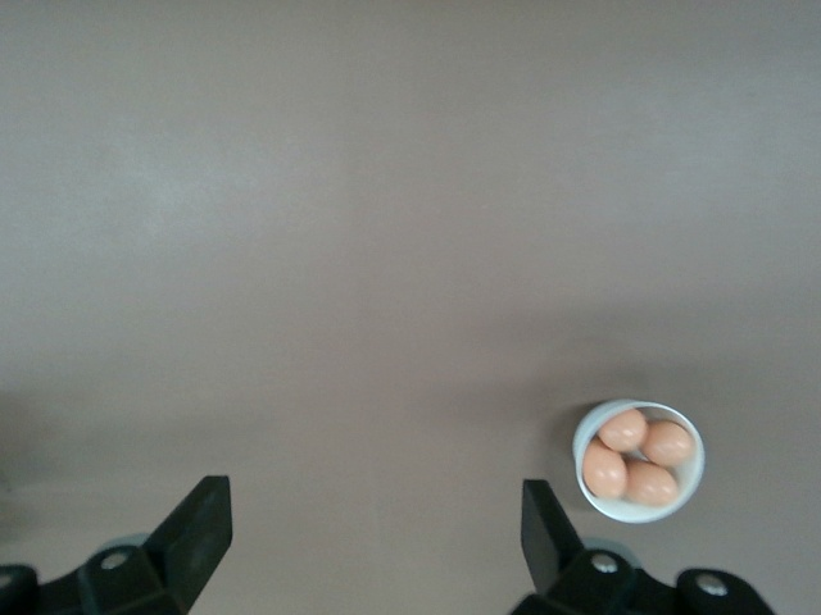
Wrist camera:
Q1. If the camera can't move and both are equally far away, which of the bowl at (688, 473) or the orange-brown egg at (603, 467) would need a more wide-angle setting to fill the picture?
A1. the bowl

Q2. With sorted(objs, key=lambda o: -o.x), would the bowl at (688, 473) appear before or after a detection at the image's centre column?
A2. before

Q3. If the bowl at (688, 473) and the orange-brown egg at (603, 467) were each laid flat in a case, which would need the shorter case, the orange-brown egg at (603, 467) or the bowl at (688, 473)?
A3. the orange-brown egg

